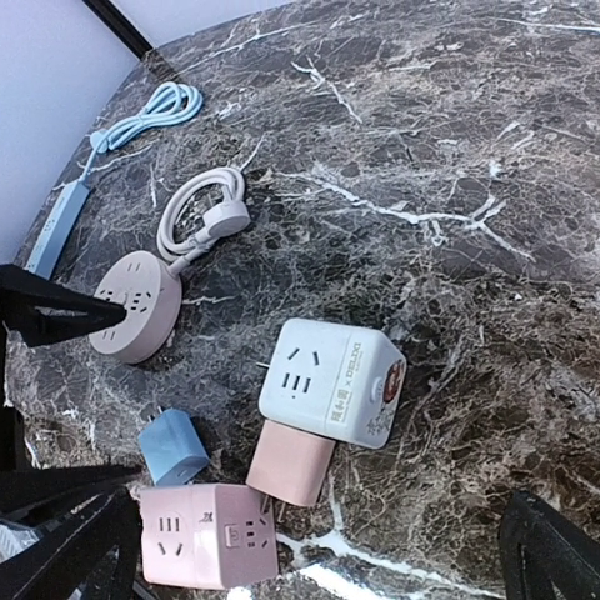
Query: If we moved the small pink adapter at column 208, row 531 instead of the camera, which way sideways would it need to go to be horizontally centred in the photo?
Result: Right.
Query: Is the white cube socket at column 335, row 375 narrow enough for fingers limited to a 10 cm opening? Answer yes or no.
Result: Yes.
Query: Up or down: where is the small pink adapter in the image relative to the white cube socket?
Result: Down.
Query: Pretend the robot grabs the white cube socket and brings it to the small pink adapter. Does the gripper carry it left or right in the frame?
Result: Left.
